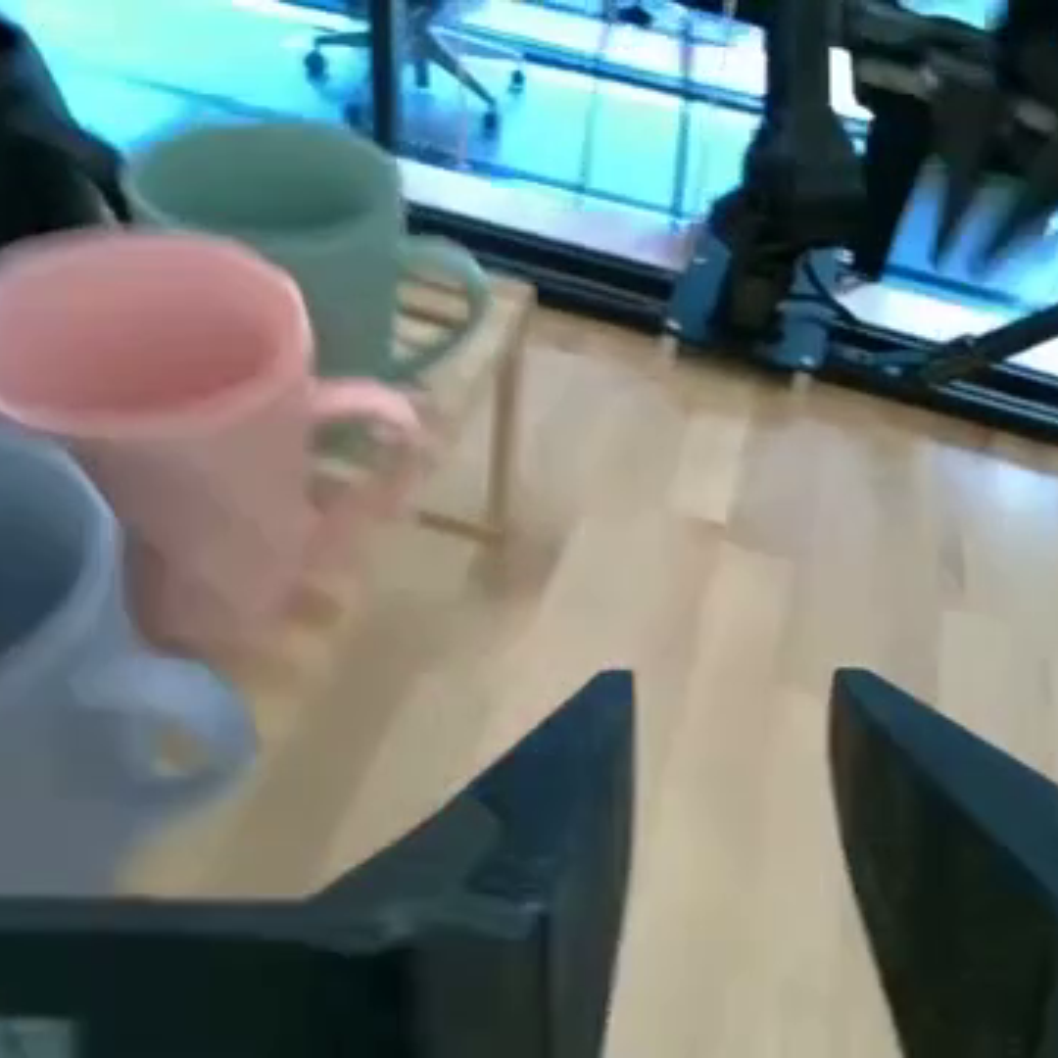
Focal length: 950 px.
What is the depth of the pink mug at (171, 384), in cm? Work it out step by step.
Real size ~ 12.0 cm
Edge pixels: (52, 235), (313, 561)
Size in pixels = sqrt((313 - 52)**2 + (561 - 235)**2) = 418 px
Depth = focal length * real size / size in pixels = 950 * 12.0 / 418 = 27.3 cm
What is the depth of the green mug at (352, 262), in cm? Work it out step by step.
Real size ~ 12.9 cm
Edge pixels: (192, 129), (458, 351)
Size in pixels = sqrt((458 - 192)**2 + (351 - 129)**2) = 346 px
Depth = focal length * real size / size in pixels = 950 * 12.9 / 346 = 35.4 cm
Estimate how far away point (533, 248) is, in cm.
80.9
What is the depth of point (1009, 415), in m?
0.750
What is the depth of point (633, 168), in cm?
251.8
